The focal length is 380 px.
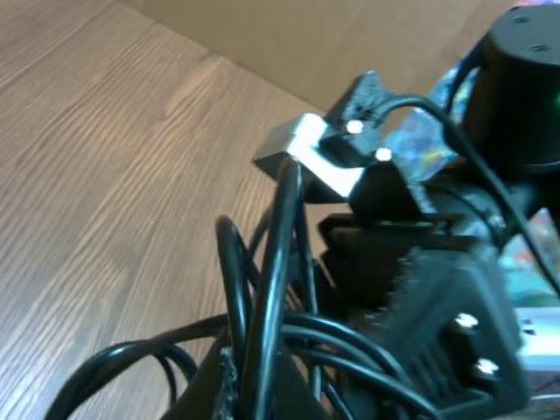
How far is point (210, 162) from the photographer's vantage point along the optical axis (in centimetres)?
61.3

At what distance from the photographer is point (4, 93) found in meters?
0.505

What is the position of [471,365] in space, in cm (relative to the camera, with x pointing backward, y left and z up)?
(-14.2, -7.0, -5.7)

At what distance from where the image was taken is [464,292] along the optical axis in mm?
133

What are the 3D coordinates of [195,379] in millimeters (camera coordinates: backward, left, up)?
(-65, 15, -30)

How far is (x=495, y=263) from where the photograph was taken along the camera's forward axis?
138 millimetres

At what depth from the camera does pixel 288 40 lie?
758 millimetres

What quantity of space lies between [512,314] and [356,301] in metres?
0.093

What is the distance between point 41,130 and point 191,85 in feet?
0.943

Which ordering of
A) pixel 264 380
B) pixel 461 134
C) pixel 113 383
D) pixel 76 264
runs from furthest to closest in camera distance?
pixel 76 264 → pixel 113 383 → pixel 461 134 → pixel 264 380

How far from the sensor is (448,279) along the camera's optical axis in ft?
0.436

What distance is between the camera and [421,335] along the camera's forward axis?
0.132 metres

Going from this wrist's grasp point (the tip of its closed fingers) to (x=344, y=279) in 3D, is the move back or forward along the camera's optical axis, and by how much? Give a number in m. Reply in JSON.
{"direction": "forward", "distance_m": 0.127}

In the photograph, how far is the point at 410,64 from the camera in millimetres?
750

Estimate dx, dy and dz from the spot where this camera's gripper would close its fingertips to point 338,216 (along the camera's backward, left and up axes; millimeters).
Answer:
(-137, -42, 30)

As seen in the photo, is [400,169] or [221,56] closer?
[400,169]

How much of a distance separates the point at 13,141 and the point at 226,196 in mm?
298

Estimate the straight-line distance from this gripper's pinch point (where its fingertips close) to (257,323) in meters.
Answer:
0.023

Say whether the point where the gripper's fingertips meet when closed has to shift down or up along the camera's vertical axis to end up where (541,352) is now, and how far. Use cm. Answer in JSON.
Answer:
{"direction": "down", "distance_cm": 9.9}

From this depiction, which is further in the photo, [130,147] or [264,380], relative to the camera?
[130,147]

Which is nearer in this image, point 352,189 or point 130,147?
point 352,189

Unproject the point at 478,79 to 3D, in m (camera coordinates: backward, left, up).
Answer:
(-0.188, -0.095, 0.063)

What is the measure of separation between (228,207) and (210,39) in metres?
0.412

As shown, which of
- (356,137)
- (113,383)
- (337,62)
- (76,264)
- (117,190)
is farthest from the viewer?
(337,62)

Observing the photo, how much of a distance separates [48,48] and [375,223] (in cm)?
63.6

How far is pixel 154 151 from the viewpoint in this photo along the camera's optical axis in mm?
572

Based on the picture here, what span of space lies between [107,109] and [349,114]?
0.521 meters
